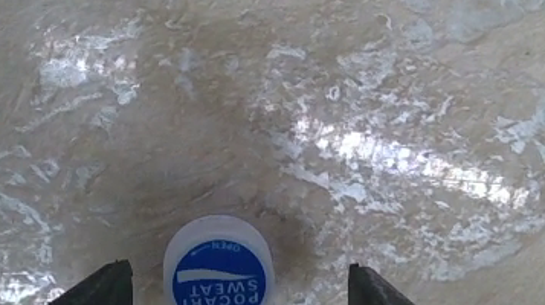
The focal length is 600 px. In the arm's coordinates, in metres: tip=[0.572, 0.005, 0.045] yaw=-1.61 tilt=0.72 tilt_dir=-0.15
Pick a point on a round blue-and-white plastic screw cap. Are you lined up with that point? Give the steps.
Round blue-and-white plastic screw cap: at (219, 270)
Where the gripper would land if lowered vertically: (236, 265)
Error right in the image ≈ -0.005 m
Error up in the image ≈ -0.001 m
Image right, in the arm's axes = (cos(yaw), sin(yaw)) = (cos(-1.61), sin(-1.61)) = (-0.039, -0.999)
Image up, in the arm's axes = (-sin(yaw), cos(yaw)) = (0.999, -0.039)
Move = error right × image right + error up × image up = -0.005 × (-0.039, -0.999) + (-0.001) × (0.999, -0.039) = (-0.001, 0.005) m
Target = tip + move = (0.572, 0.005) + (-0.001, 0.005) = (0.571, 0.010) m
Distance to move = √((-0.001)² + 0.005²) = 0.005 m
Lined up (within 0.02 m)? 0.005 < 0.02, so yes
